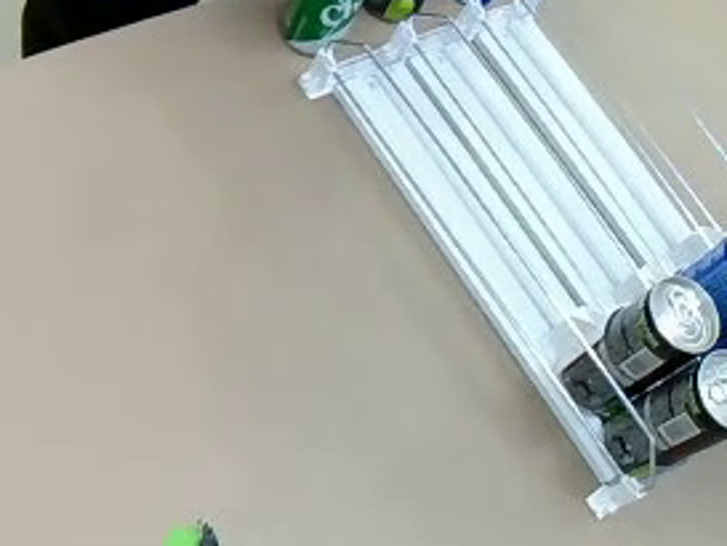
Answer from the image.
camera to pixel (312, 25) distance pls
(Unit: cm)
Around 68.4 cm
please estimate depth for pixel (147, 190)
(Unit: cm)
Around 61.7 cm
I need to know if pixel (182, 438) is closer than 40 cm to the camera.
No
So how far is pixel (182, 438) from pixel (139, 448)? (Unit: cm)
Around 2.6 cm
depth from camera for pixel (139, 448)
(Unit: cm)
Around 54.7 cm
Has pixel (97, 312) got more than 30 cm of space between it and the camera?
Yes
